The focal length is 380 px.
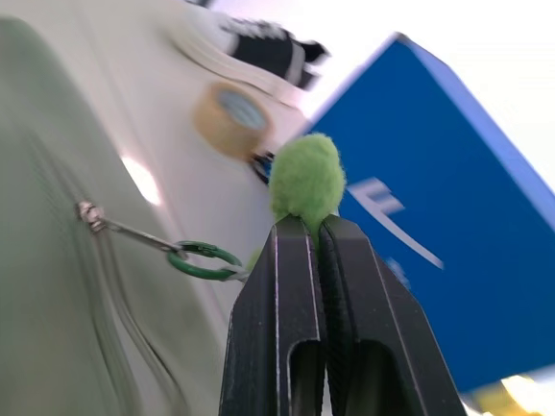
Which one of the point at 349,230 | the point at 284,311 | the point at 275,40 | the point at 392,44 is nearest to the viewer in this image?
the point at 284,311

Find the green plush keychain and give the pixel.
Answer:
[306,177]

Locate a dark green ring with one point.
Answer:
[203,261]

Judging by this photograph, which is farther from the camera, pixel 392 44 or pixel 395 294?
pixel 392 44

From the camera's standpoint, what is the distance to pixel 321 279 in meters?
0.077

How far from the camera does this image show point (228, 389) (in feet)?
0.184

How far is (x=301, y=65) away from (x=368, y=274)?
544mm

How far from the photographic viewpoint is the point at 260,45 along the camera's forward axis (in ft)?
1.693

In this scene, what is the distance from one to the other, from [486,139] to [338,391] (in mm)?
282

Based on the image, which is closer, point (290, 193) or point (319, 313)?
point (319, 313)

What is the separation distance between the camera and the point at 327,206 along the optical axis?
0.303ft

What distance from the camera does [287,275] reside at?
0.218 feet

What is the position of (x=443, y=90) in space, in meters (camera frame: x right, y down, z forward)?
(0.134, -0.095, 0.307)

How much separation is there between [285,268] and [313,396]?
0.84 inches

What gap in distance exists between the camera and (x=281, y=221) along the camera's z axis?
0.308ft

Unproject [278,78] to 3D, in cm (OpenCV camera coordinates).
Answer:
(0.2, -18.7, 54.6)

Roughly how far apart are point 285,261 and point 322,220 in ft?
0.080

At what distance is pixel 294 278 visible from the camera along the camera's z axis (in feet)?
0.216

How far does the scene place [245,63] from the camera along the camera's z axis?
1.690 ft
